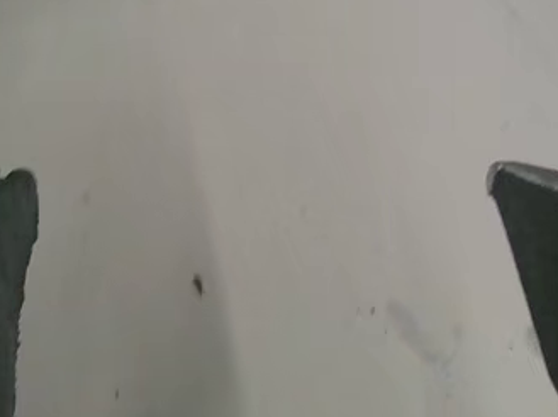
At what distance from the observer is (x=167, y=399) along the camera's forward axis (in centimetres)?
11.5

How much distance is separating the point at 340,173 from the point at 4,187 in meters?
0.107

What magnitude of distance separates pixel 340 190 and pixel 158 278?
64 mm

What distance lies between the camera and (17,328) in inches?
3.50

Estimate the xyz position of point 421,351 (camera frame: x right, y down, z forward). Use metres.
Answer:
(0.033, 0.033, 0.163)

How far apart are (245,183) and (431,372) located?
62 millimetres

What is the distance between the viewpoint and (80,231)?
118mm

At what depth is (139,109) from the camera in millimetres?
142

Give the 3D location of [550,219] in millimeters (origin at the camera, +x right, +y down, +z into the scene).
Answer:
(34, 1, 89)

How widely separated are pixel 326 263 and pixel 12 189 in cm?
8.6

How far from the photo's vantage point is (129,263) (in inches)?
4.81

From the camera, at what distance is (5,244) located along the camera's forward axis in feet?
0.274

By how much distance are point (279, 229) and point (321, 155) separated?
1.25 inches

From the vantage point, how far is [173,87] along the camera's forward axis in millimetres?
152

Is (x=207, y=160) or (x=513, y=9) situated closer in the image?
(x=207, y=160)

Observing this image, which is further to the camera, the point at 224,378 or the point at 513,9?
the point at 513,9

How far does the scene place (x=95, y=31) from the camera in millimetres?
142

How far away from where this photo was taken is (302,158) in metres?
0.171

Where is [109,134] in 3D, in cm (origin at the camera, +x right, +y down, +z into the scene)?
(-3.5, -1.5, 13.3)

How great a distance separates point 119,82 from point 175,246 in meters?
0.039

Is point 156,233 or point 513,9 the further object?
point 513,9
